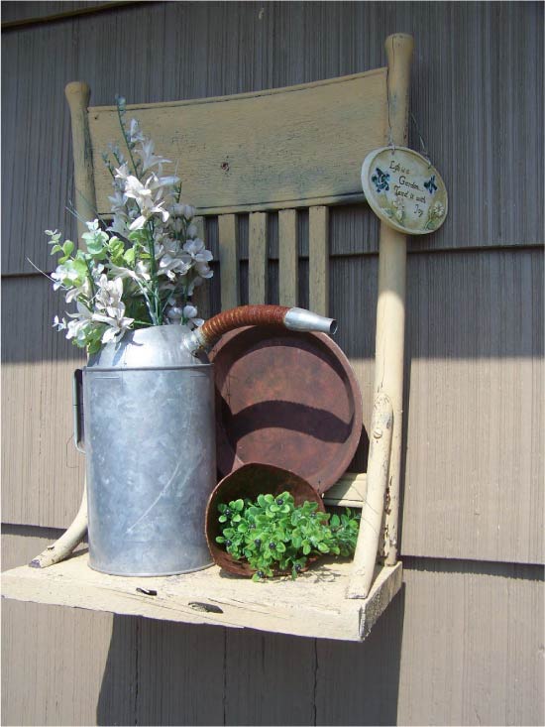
Q1. How far back from the lens is the spot at 436,44? In m, please. Number only.
A1. 1.50

Q2. Tell me how far into the scene the rusty metal pan at 285,404 sits, measured from the camera. In m, please. Number only.
A2. 1.49

Q3. how far away is the galvanized metal can at 148,454 from the camera in this shot
In m, please. Number only.
A3. 1.38

Q4. Quick sanity check: the wooden chair back at 288,181 more than 3 m out from the camera? (Y/N)
A4. N

Q5. Please report the distance between the lens and the chair top rail at 261,143. In m, please. Number only.
A5. 1.52

Q6. Along the viewing direction, how far away is the spot at 536,232? In m, please. Number only.
A6. 1.45

Q7. Depth of the spot at 511,66 from the viewer? In m, please. Number only.
A7. 1.47

Q8. Find the distance between the spot at 186,60 and the camera. In m, please. Number only.
A8. 1.64

